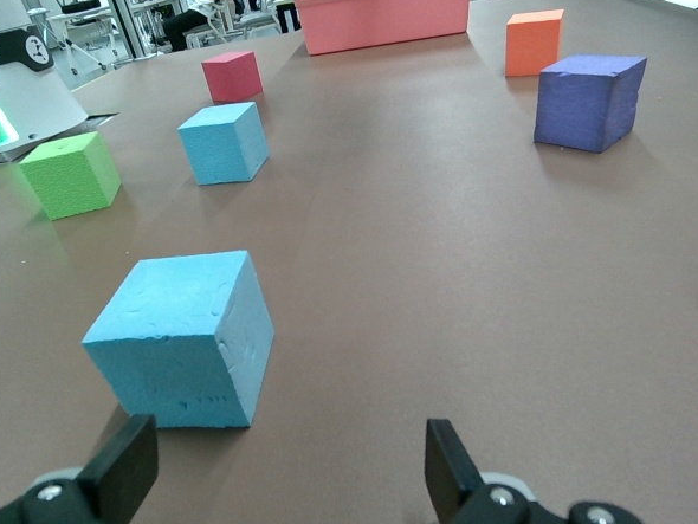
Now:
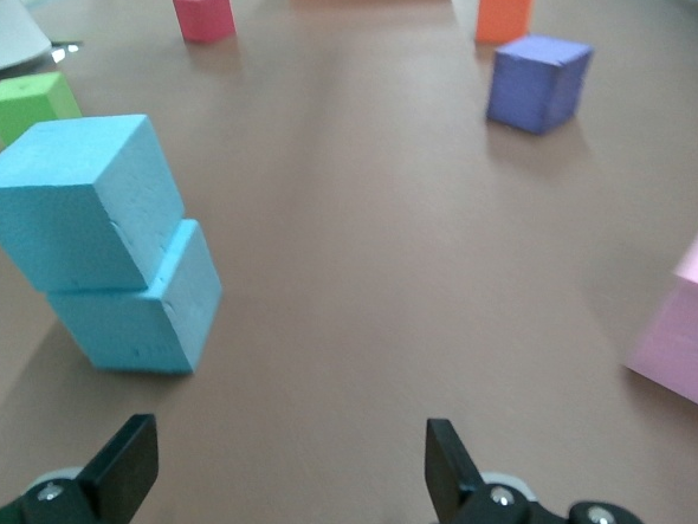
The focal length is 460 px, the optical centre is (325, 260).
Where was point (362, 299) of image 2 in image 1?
[436, 333]
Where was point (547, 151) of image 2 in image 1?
[610, 167]
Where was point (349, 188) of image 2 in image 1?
[400, 219]
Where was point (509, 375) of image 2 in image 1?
[636, 410]
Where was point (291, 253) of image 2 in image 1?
[347, 289]
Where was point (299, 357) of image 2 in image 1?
[373, 402]
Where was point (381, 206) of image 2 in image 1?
[439, 234]
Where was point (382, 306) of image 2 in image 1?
[461, 339]
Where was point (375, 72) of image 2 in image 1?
[408, 111]
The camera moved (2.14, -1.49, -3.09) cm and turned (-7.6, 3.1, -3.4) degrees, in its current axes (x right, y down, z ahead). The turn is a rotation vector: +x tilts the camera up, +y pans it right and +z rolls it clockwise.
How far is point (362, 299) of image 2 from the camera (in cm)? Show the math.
In image 1: (436, 333)
Lens distortion: small
Corrected for the turn = (436, 333) rotated by (7.6, -3.1, 3.4) degrees = (406, 276)
Parallax in x = 406 − 362 = 44 px
Pixels from centre = 406 − 325 = 81 px
Depth = (focal length × move right − pixels from centre × move ahead) / parallax = (460 × 2.14 − 81 × (-3.09)) / 44 = (984.4 − (-250.29)) / 44 = 1234.69 / 44 = 28.1 cm
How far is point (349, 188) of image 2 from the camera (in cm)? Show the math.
In image 1: (400, 219)
Lens distortion: small
Corrected for the turn = (400, 219) rotated by (7.6, -3.1, 3.4) degrees = (380, 161)
Parallax in x = 380 − 349 = 31 px
Pixels from centre = 380 − 325 = 55 px
Depth = (focal length × move right − pixels from centre × move ahead) / parallax = (460 × 2.14 − 55 × (-3.09)) / 31 = (984.4 − (-169.95)) / 31 = 1154.35 / 31 = 37.2 cm
